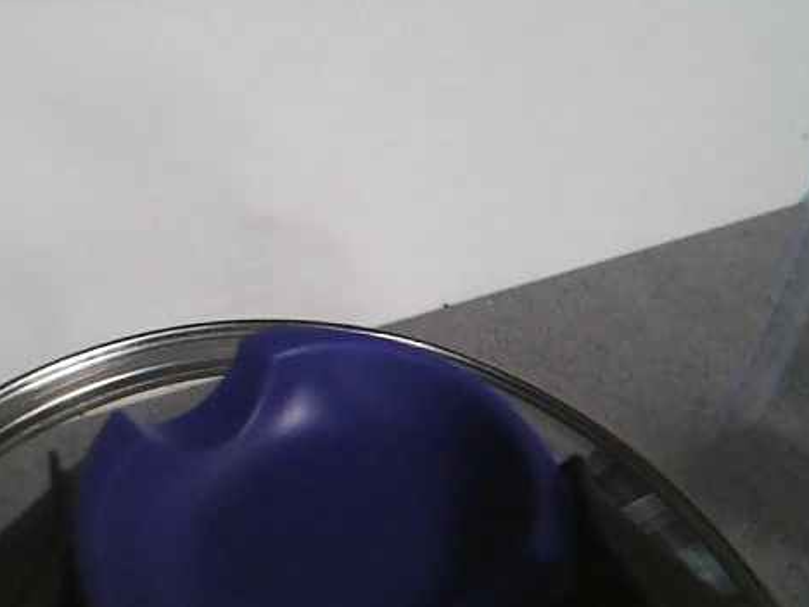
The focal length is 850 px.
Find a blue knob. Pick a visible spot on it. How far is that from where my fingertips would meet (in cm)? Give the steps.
Where the fingertips would meet: pixel (326, 521), depth ≈ 11.6 cm
Blue knob: pixel (315, 550), depth ≈ 10.5 cm
Ahead = object depth - fingertip depth = 10.5 - 11.6 = -1.1 cm
Right of the fingertips ≈ -0.1 cm
Down from the fingertips ≈ 0.1 cm
Distance = √(ahead² + right² + down²) = √((-1.1)² + (-0.1)² + 0.1²) = 1.1 cm
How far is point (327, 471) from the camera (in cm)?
11.3
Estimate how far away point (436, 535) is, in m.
0.107
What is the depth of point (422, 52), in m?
0.433
